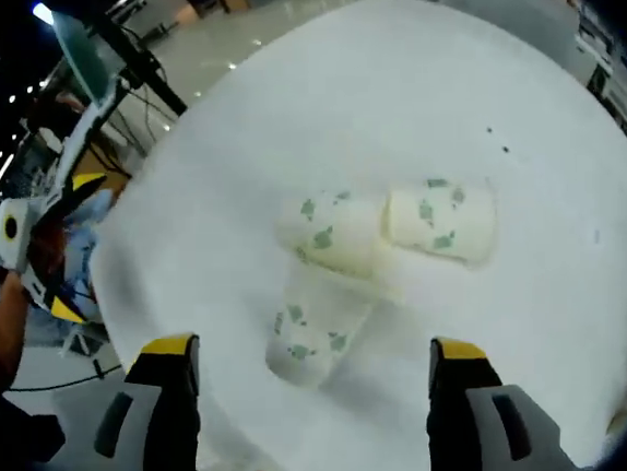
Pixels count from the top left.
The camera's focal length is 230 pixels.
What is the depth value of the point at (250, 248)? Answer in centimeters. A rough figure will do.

24 centimetres

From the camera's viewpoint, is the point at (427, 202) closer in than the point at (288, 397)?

yes

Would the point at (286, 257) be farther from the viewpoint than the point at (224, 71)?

no

